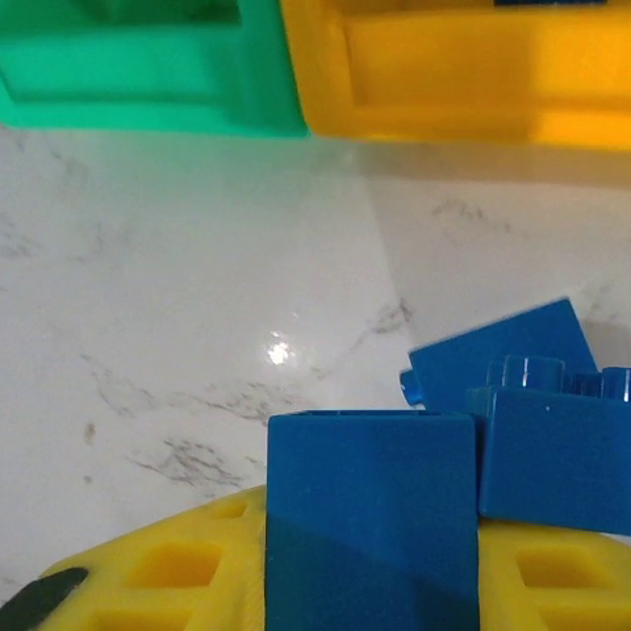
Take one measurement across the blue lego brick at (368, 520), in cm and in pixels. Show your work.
Physical size ~ 2.9 cm
Edge pixels: (267, 520), (477, 520)
Apparent size = 477 - 267 = 210 px
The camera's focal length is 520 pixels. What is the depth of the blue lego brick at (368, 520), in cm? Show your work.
Depth = focal length * physical size / apparent size = 520 * 2.9 / 210 = 7.2 cm
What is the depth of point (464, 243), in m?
0.15
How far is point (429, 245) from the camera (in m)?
0.16
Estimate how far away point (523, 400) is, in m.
0.08
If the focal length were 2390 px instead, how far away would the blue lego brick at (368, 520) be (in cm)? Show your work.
Depth = focal length * physical size / apparent size = 2390 * 2.9 / 210 = 33.0 cm
